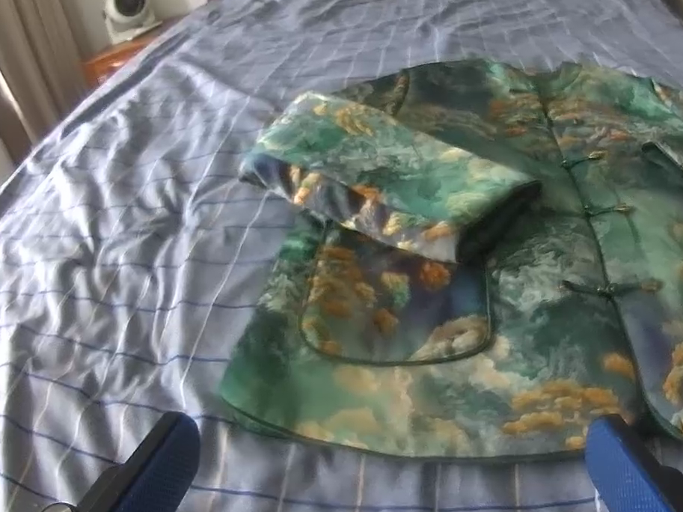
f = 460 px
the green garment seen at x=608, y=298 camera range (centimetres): 31
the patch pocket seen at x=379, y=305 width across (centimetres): 14
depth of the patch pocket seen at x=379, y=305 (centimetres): 33
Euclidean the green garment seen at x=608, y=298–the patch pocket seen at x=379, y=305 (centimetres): 17
